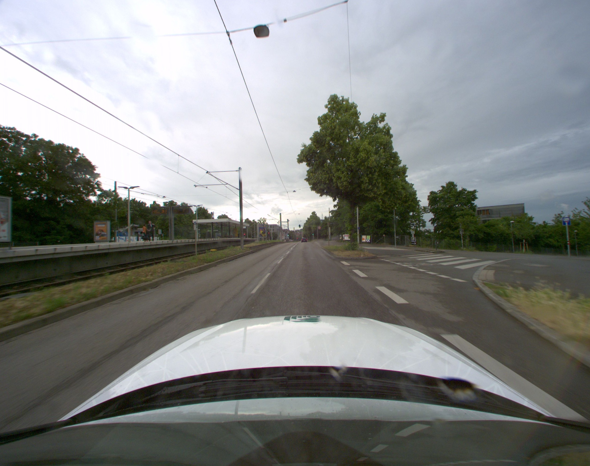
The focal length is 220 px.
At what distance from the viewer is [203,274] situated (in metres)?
8.82

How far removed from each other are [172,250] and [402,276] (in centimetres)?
1686

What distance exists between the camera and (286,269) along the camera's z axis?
9.49m

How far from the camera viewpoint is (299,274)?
810 cm

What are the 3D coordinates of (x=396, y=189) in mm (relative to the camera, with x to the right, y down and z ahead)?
(6852, -2937, 15516)

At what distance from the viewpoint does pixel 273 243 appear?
35667mm

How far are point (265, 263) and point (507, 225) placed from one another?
52.1m

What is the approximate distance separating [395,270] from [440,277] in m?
1.57

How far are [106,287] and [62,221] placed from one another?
115 feet

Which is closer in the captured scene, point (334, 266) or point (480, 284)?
point (480, 284)

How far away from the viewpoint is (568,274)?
7226 mm

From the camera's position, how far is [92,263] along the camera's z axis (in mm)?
10734

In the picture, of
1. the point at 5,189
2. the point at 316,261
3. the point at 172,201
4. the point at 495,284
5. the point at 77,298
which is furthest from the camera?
the point at 172,201

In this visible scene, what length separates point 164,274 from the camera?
795cm

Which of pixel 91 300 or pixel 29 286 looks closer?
pixel 91 300

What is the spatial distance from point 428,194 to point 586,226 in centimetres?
2519

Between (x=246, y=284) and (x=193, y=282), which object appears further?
(x=193, y=282)

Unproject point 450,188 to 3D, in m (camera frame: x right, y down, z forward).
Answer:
(28.69, -8.19, 41.86)

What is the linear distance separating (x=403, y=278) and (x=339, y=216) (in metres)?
40.6

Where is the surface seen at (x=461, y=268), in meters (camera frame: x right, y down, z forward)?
(6.85, 1.53, 9.33)

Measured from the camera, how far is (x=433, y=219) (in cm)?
4212

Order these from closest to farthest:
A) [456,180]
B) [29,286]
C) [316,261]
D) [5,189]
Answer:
1. [29,286]
2. [316,261]
3. [5,189]
4. [456,180]

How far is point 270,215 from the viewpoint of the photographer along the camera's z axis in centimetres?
5592
